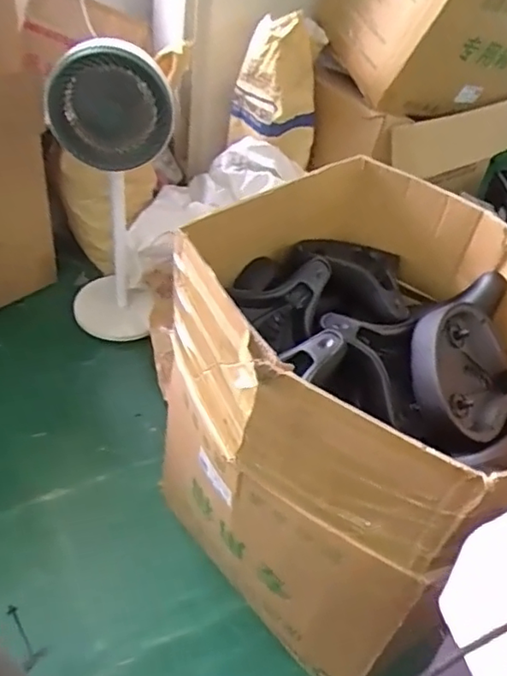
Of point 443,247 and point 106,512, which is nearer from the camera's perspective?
point 443,247

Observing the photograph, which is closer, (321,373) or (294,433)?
(294,433)

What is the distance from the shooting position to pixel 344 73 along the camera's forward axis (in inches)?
72.23

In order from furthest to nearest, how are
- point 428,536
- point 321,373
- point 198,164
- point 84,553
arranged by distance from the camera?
1. point 198,164
2. point 84,553
3. point 321,373
4. point 428,536

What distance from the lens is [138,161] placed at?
1342 mm

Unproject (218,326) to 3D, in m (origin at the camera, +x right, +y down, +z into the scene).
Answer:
(-0.051, -0.017, 0.863)

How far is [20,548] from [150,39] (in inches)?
53.12

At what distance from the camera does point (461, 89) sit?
191.3 centimetres

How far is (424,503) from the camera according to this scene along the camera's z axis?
0.727 metres

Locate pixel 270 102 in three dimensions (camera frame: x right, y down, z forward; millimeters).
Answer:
(50, -688, 1735)

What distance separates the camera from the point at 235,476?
0.937 metres

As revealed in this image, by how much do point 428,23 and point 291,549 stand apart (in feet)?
4.816

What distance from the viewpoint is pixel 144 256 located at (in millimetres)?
1752

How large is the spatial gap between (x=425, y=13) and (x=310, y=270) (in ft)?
3.457

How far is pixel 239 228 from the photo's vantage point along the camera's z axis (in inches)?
39.52

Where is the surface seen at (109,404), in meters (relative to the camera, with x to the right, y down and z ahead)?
(-0.386, 0.177, 1.592)

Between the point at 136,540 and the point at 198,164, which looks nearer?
the point at 136,540

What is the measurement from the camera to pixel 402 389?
1.004m

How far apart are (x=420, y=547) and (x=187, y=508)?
671mm

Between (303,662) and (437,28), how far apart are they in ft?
5.408

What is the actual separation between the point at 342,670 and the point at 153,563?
1.462 ft

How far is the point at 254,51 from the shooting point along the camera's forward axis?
1664 millimetres

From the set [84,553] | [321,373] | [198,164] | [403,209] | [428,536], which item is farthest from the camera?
[198,164]
